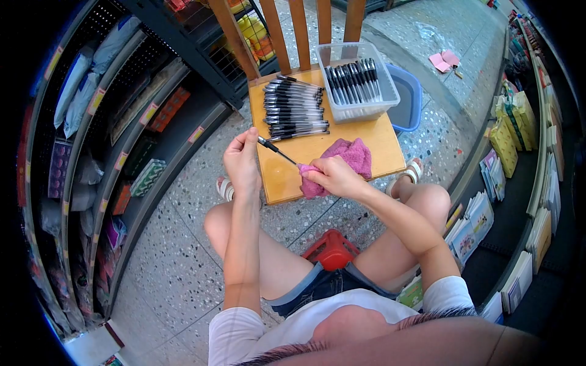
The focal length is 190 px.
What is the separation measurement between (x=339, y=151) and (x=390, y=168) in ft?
0.449

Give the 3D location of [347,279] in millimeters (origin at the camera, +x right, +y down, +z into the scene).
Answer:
(129, 264, 469)

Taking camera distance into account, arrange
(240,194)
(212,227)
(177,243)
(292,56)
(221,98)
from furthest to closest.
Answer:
1. (177,243)
2. (221,98)
3. (292,56)
4. (212,227)
5. (240,194)

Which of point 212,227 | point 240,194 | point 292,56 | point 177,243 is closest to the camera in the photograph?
point 240,194

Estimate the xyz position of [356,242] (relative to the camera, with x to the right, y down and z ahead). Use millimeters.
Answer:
(256, 263, 816)

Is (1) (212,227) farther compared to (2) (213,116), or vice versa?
(2) (213,116)

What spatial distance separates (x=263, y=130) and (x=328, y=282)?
1.465ft

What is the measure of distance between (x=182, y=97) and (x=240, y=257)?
0.850 metres

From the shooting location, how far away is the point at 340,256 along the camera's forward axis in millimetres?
627

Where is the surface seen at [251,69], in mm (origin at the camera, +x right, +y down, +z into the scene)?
(-142, -329, 445)

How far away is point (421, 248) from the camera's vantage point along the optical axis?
12.19 inches

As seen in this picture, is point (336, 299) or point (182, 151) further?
point (182, 151)

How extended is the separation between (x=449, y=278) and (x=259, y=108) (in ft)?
1.857

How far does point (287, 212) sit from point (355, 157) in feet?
1.647

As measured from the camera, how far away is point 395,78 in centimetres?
79.0

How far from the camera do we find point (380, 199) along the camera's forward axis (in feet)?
1.054

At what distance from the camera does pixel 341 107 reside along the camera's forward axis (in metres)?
0.337

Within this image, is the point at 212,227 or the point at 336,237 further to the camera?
the point at 336,237

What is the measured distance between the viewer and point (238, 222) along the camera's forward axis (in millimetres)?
325

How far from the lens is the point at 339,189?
33.5 cm

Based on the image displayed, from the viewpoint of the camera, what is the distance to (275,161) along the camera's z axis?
1.920ft

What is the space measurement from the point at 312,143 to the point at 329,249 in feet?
1.336

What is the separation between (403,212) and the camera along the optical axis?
316 mm
